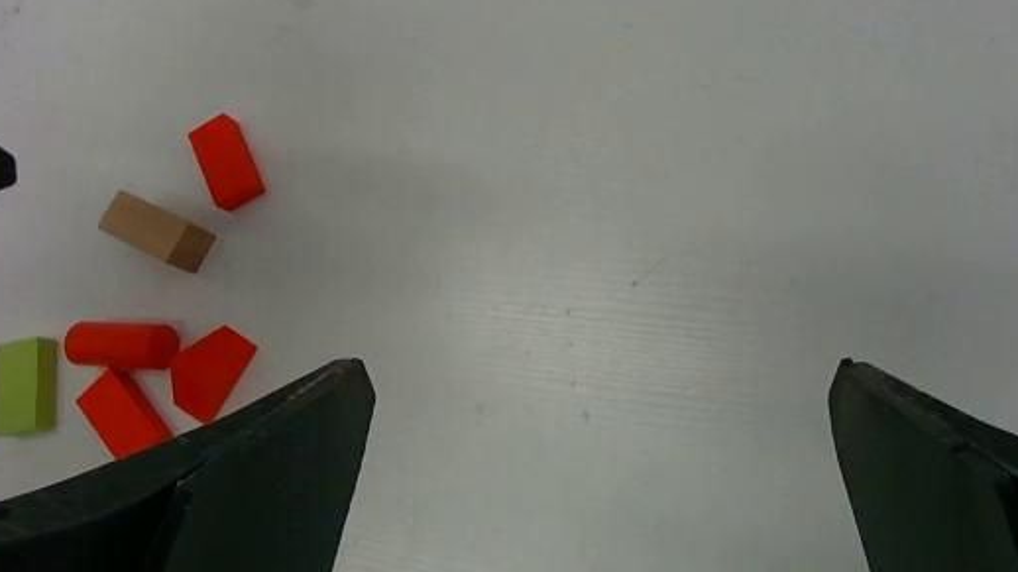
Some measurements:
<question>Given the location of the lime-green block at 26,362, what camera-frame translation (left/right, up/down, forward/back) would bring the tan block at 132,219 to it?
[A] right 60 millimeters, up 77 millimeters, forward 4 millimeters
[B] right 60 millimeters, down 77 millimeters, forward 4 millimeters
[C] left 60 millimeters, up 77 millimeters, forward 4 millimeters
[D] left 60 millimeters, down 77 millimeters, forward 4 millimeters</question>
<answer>[D]</answer>
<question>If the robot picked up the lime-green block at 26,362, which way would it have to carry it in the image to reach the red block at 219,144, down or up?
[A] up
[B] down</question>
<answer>[A]</answer>
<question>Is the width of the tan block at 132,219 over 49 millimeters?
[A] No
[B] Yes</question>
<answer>[A]</answer>
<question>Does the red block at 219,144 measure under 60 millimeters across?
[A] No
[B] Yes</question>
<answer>[B]</answer>
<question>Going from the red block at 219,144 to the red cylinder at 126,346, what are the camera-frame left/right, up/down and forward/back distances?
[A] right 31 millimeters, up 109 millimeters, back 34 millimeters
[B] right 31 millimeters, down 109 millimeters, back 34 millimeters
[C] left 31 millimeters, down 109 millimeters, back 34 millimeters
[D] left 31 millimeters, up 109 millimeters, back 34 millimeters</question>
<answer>[C]</answer>
